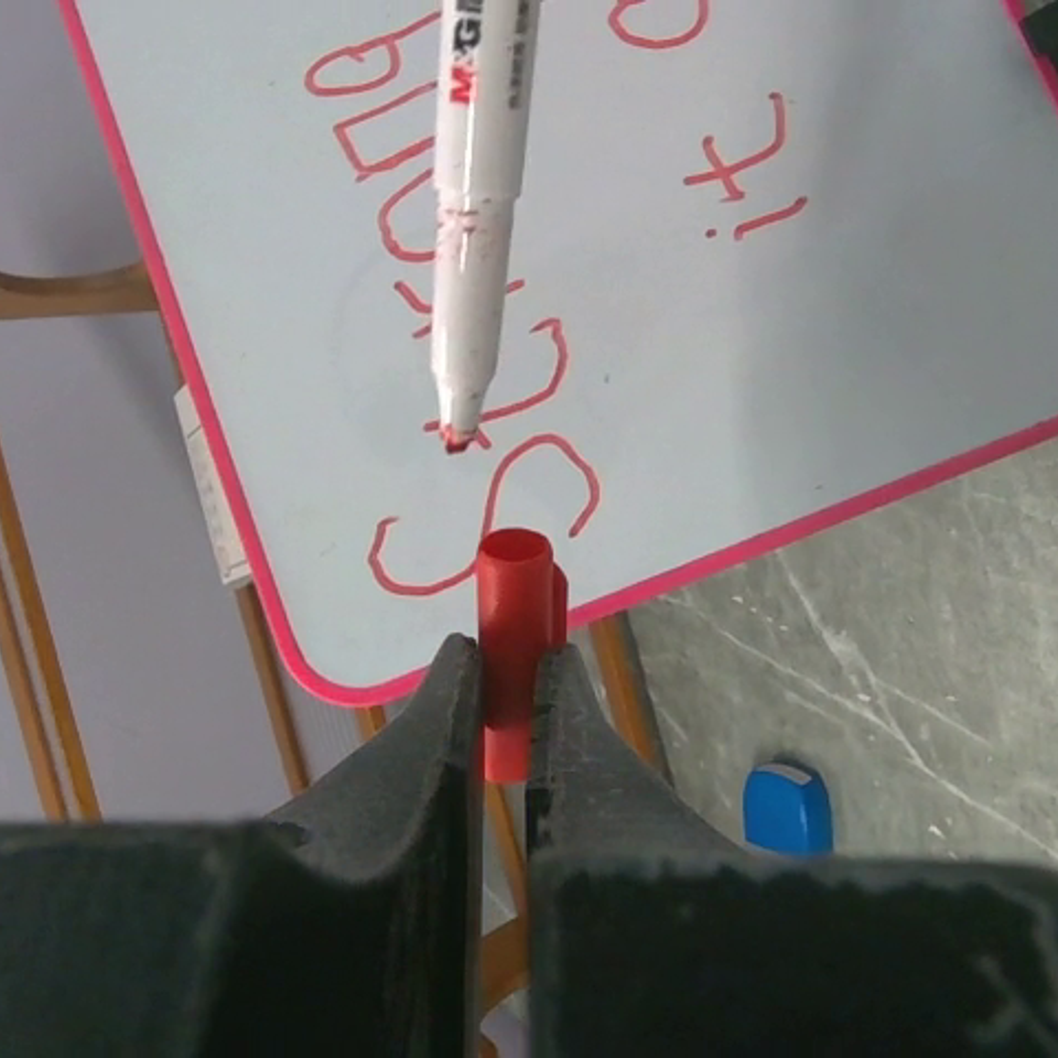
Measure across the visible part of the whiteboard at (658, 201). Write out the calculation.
Physical size ≈ 29.6 cm
Opposite edges: (183, 364), (1045, 70)
Size in the image = √((1045 − 183)² + (364 − 70)²) = 911 px
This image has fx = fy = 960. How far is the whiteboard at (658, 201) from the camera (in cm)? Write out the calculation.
Distance from the camera = focal length × physical size ÷ size in the image = 960 × 29.6 ÷ 911 = 31.2 cm
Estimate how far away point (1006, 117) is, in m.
0.31
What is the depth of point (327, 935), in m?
0.04
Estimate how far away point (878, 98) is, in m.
0.31
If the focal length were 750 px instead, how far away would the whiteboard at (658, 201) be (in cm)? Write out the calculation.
Distance from the camera = focal length × physical size ÷ size in the image = 750 × 29.6 ÷ 911 = 24.4 cm
